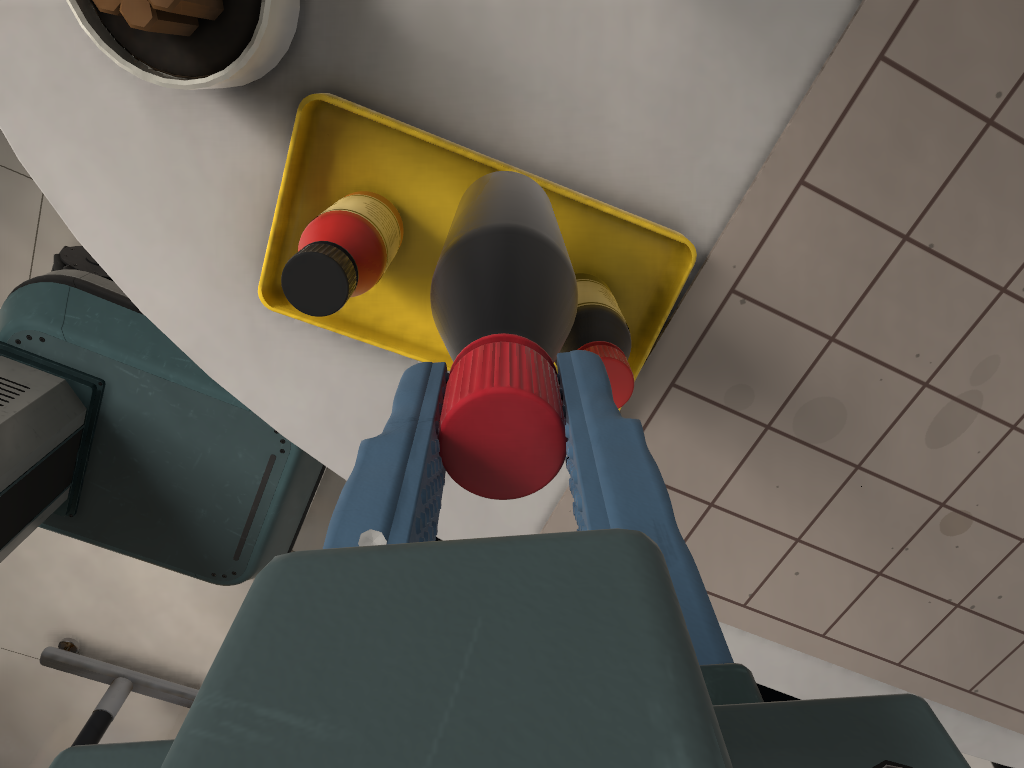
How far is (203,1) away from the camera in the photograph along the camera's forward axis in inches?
11.31

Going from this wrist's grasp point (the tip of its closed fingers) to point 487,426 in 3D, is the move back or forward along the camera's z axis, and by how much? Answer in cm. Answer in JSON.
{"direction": "back", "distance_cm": 3.3}

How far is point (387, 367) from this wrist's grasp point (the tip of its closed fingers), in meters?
0.286

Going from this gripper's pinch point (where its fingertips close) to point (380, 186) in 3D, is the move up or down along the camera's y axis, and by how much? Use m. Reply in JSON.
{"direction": "up", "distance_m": 0.118}

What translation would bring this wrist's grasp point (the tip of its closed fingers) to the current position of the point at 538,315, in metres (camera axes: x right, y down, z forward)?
(0.009, -0.020, 0.012)

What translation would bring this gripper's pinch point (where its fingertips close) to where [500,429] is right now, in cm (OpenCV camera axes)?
(0.0, 0.9, -3.3)

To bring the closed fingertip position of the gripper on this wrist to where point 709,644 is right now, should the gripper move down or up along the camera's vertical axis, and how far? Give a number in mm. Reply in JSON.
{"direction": "down", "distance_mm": 31}

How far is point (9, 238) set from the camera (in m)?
1.182

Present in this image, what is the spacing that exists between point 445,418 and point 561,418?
2.4cm

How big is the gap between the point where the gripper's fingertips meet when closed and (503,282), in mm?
35

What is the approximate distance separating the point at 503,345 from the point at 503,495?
0.035m

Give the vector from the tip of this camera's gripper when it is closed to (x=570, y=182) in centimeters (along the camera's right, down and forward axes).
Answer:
(3.7, -12.1, 22.2)

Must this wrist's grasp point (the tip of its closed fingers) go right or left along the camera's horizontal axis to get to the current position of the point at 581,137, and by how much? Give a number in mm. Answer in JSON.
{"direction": "right", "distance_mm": 43}

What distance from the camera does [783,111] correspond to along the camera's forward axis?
37.4 cm

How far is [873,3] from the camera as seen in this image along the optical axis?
1.141ft

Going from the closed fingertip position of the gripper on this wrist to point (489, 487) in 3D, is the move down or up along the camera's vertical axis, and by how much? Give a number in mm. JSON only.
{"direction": "down", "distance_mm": 22}

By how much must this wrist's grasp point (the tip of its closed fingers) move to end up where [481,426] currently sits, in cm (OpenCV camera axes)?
(-0.4, 0.8, -3.3)

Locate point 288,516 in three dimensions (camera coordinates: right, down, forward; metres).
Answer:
(-0.403, 0.239, 1.176)

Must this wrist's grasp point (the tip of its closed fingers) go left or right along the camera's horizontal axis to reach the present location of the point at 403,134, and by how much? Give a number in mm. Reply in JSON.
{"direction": "left", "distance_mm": 60}

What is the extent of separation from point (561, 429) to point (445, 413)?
0.025 meters
